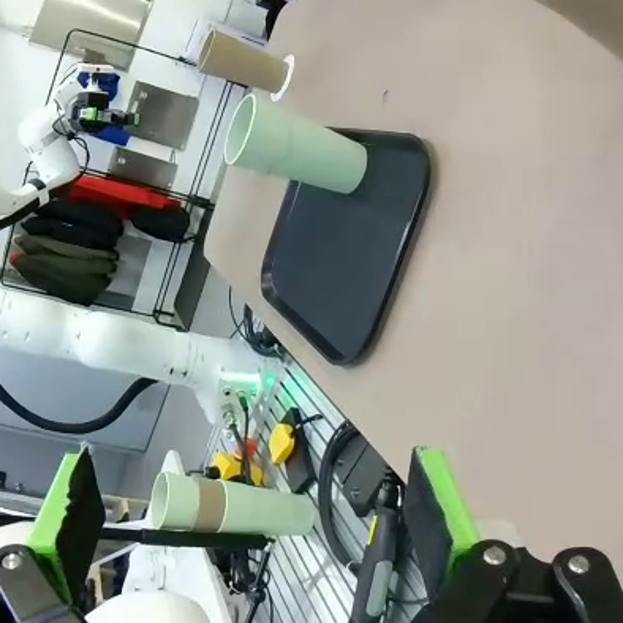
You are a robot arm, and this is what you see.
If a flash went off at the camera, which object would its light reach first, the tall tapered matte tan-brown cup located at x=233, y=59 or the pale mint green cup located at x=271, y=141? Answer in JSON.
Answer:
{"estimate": "the pale mint green cup"}
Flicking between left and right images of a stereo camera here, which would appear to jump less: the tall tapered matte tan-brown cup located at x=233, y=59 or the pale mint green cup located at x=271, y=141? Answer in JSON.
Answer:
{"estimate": "the tall tapered matte tan-brown cup"}
